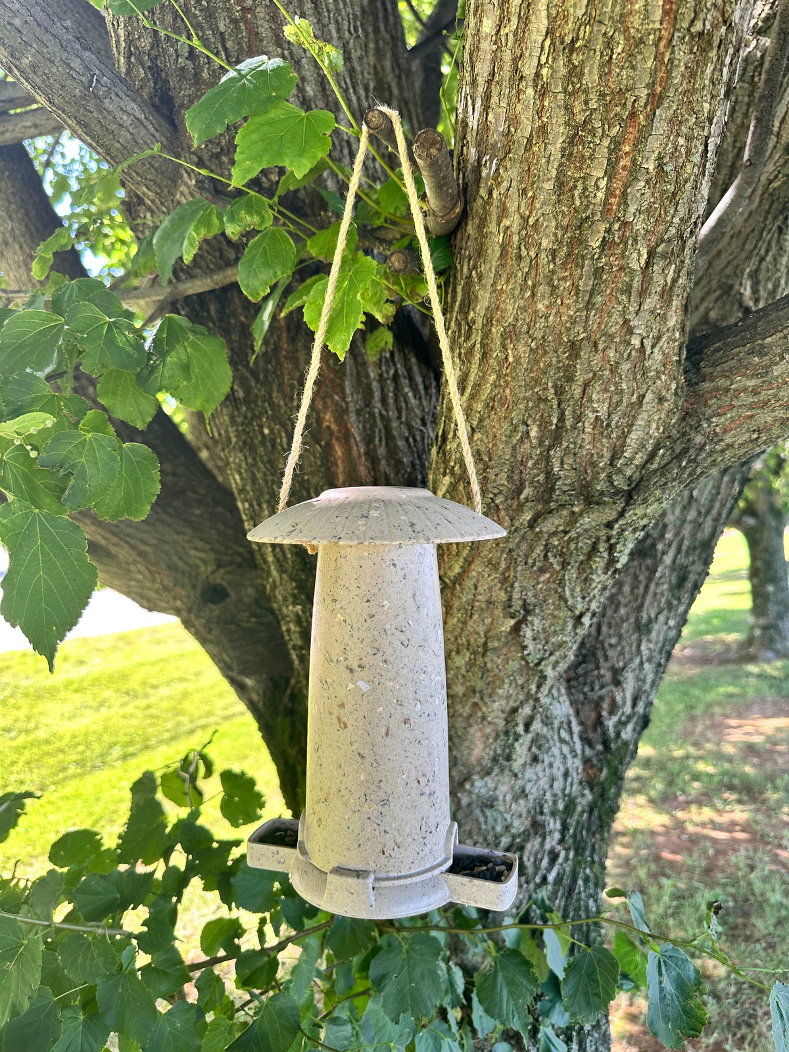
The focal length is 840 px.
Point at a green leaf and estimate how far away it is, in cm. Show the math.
Location: (240, 96)
Opposite edges: (189, 129), (289, 66)
Span in the image = sqrt((289 - 189)^2 + (129 - 66)^2) = 118 px
Real span ≈ 7.8 cm
Distance from the camera = focal length * real span / span in the image = 840 * 7.8 / 118 = 55.5 cm
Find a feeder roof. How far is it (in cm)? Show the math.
Location: (376, 520)
Opposite edges: (247, 534), (500, 526)
Span in the image = sqrt((500 - 247)^2 + (534 - 526)^2) = 253 px
Real span ≈ 14.4 cm
Distance from the camera = focal length * real span / span in the image = 840 * 14.4 / 253 = 47.8 cm
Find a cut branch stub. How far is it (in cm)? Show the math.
Location: (438, 181)
Opposite edges: (427, 129), (448, 233)
Span in the image = sqrt((448 - 427)^2 + (233 - 129)^2) = 106 px
Real span ≈ 6.9 cm
Distance from the camera = focal length * real span / span in the image = 840 * 6.9 / 106 = 54.7 cm
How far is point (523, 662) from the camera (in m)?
0.73
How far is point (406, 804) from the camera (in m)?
0.56
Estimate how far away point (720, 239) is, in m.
0.77
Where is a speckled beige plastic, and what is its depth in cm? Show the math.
Location: (378, 708)
Opposite edges: (375, 487), (381, 916)
Span in the image = sqrt((381 - 375)^2 + (916 - 487)^2) = 429 px
Real span ≈ 28.1 cm
Distance from the camera = focal length * real span / span in the image = 840 * 28.1 / 429 = 55.0 cm
